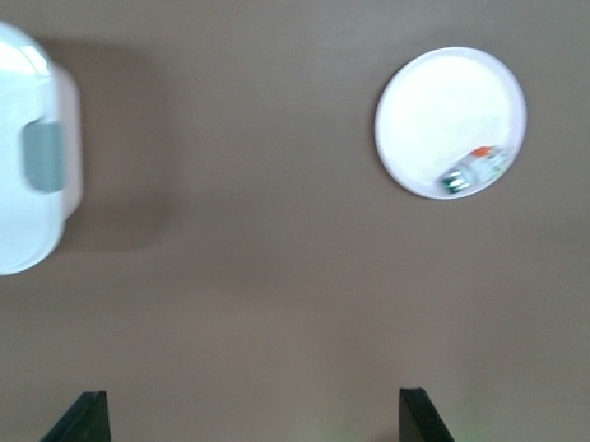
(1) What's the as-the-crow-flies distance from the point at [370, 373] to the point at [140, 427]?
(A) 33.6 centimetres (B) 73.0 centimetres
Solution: (A)
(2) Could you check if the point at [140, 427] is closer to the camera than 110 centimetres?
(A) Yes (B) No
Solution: (A)
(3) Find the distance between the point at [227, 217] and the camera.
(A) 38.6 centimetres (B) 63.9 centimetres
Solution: (B)
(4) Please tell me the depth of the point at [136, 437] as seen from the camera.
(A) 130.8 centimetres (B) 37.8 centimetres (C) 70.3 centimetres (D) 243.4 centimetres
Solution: (C)
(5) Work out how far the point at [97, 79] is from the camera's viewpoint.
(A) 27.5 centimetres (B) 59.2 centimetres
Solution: (B)
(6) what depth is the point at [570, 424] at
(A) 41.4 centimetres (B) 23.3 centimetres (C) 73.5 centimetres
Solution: (C)
